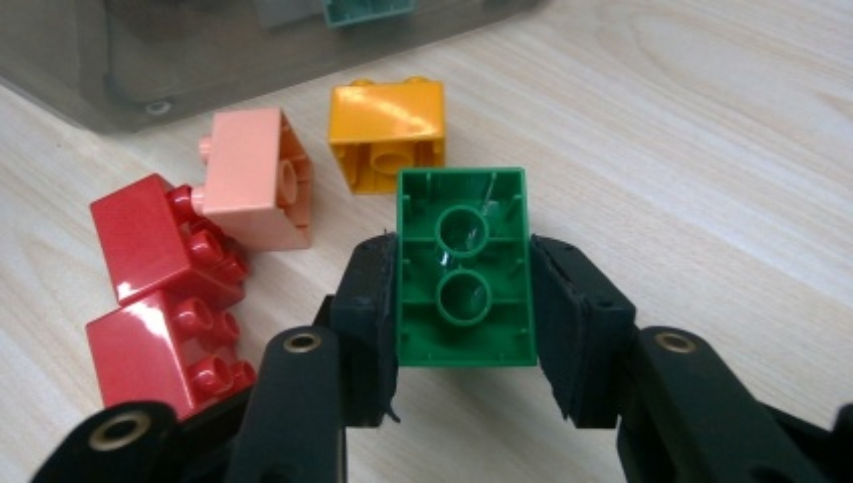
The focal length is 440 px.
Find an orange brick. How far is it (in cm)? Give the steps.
Position in the image: (389, 131)
Opposite edges: (328, 140), (445, 132)
Apparent size = √((445 − 328)² + (140 − 132)²) = 117 px
Actual size ≈ 3.1 cm
Distance from the camera = focal length × actual size ÷ apparent size = 440 × 3.1 ÷ 117 = 11.7 cm
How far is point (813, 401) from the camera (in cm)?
11.8
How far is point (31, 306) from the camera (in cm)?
13.9
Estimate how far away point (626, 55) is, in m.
0.161
